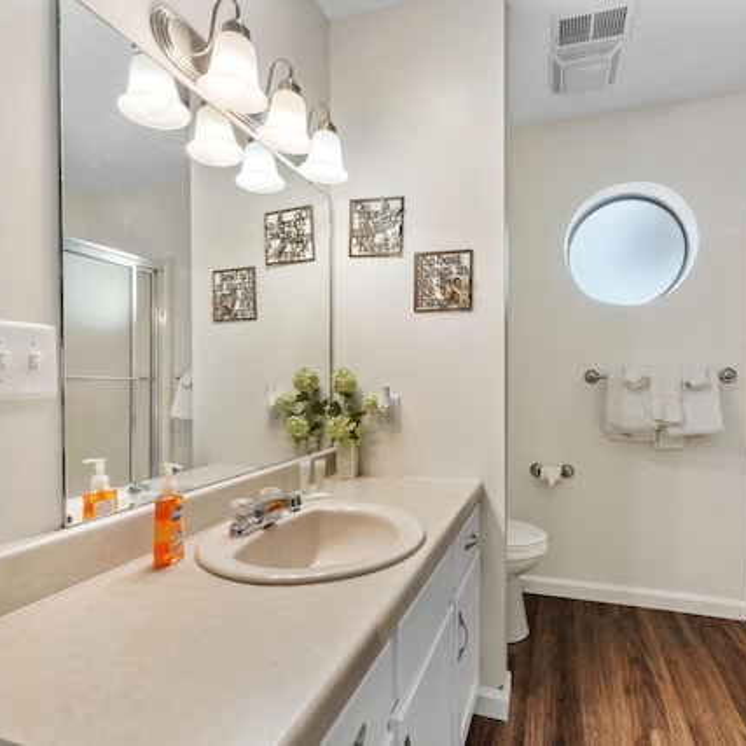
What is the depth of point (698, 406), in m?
2.051
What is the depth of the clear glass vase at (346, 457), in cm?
155.4
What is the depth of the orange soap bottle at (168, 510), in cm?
83.9
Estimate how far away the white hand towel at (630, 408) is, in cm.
213.1
